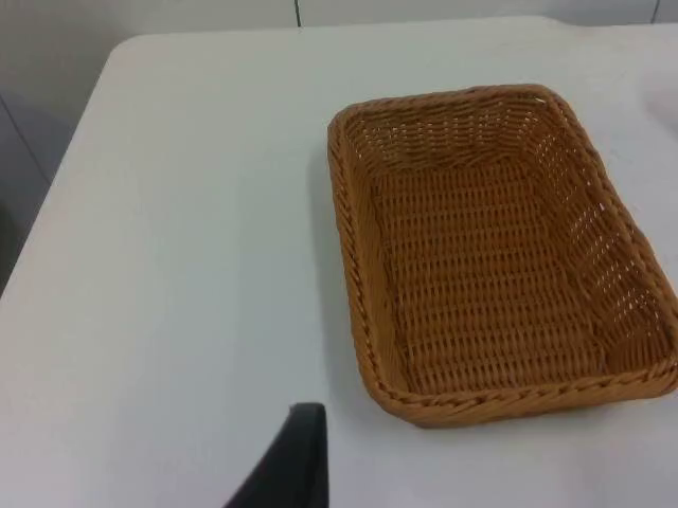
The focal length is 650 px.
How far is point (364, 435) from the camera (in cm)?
41.5
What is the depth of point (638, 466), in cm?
39.4
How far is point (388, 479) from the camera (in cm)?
39.5
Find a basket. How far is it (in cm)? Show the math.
Location: (512, 295)
Endpoints: (346, 272), (640, 232)
Apparent span = √((640 − 346)² + (272 − 232)²) = 297 px
Actual span ≈ 20.0 cm
Depth = focal length × actual span / apparent span = 650 × 20.0 / 297 = 43.8 cm
